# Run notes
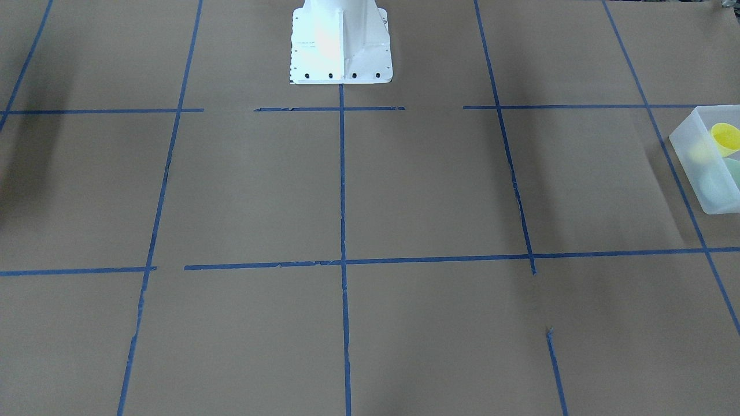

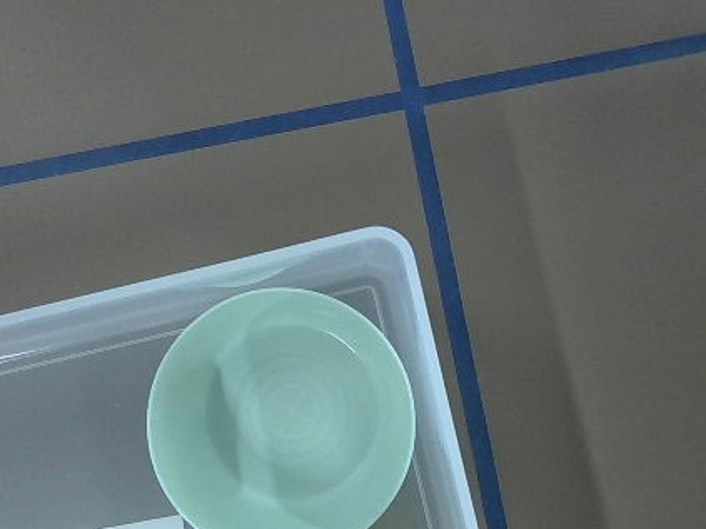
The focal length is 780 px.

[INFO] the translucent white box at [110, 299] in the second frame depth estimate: 0.30 metres
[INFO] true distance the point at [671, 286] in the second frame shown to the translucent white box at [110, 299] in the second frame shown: 0.27 metres
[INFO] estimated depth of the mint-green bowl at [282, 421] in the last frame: 0.39 metres
